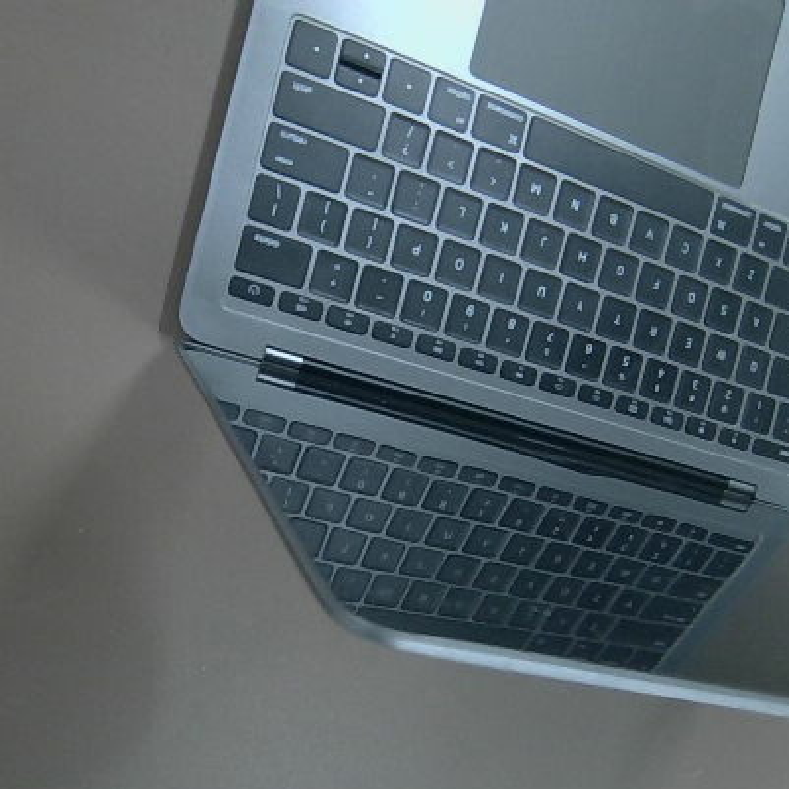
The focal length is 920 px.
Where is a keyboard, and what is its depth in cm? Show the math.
Position in the image: (427, 217)
Edges: (499, 383), (579, 134)
Apparent size = √((579 - 499)² + (383 - 134)²) = 262 px
Actual size ≈ 10.3 cm
Depth = focal length × actual size / apparent size = 920 × 10.3 / 262 = 36.2 cm
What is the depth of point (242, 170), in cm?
32.0
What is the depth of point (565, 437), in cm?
37.6
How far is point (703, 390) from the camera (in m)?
0.394
